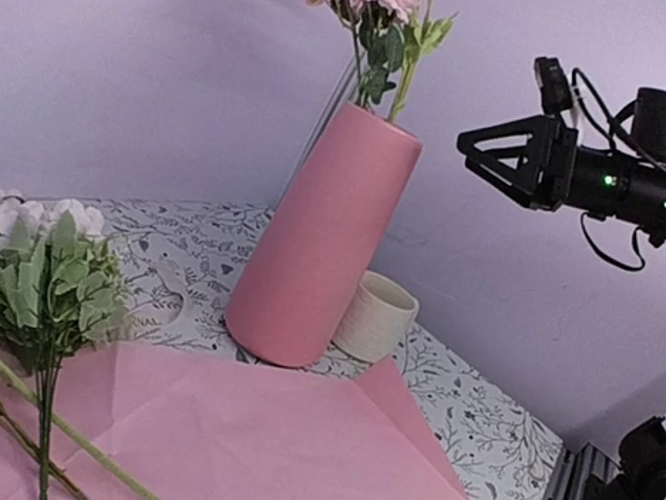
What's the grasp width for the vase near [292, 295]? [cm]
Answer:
10.4 centimeters
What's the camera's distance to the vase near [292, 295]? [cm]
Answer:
47.0 centimeters
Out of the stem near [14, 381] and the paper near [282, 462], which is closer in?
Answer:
the stem
